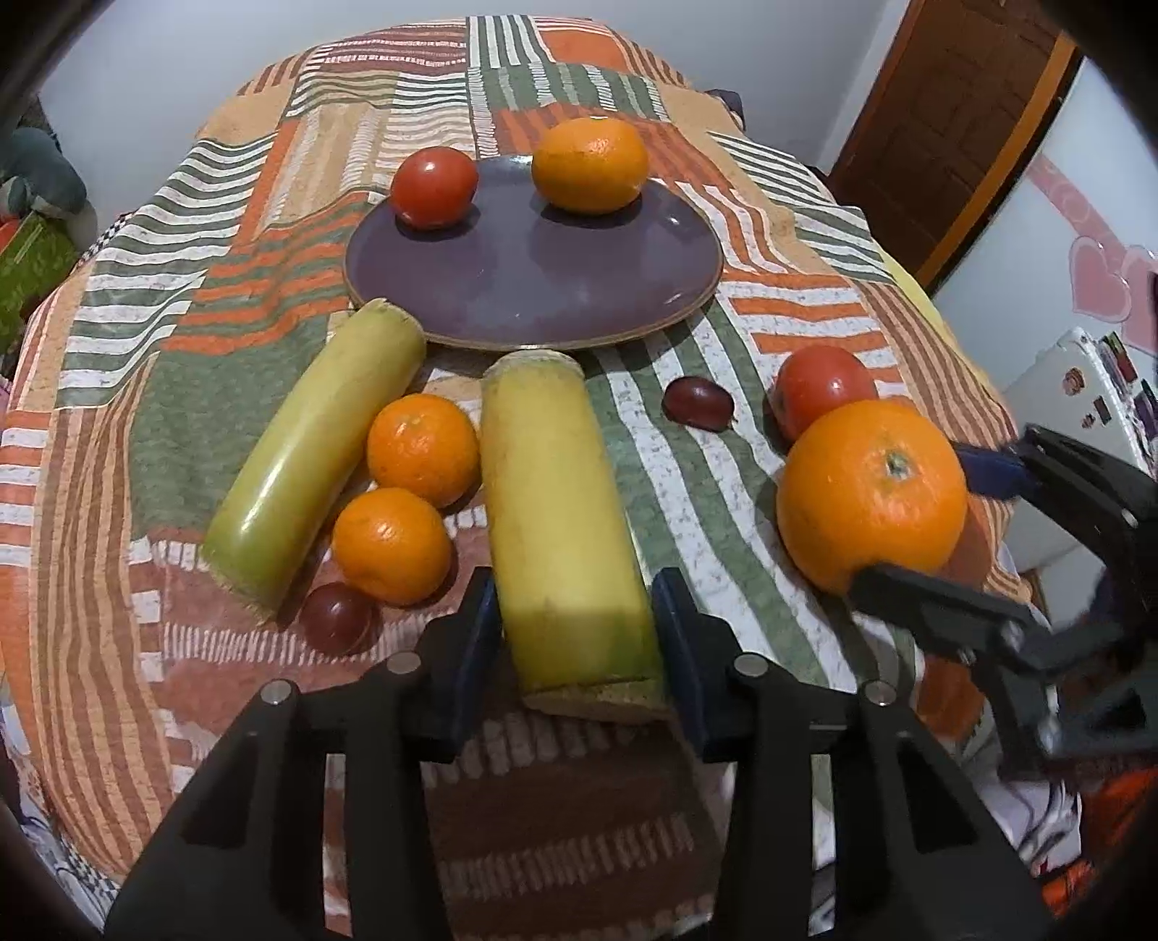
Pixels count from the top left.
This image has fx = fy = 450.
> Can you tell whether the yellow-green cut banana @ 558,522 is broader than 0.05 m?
No.
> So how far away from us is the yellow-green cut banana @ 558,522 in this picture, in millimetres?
105 mm.
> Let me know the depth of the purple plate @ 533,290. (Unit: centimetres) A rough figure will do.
19 cm.
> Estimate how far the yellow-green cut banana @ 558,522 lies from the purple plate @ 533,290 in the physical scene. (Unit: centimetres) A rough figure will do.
13 cm.
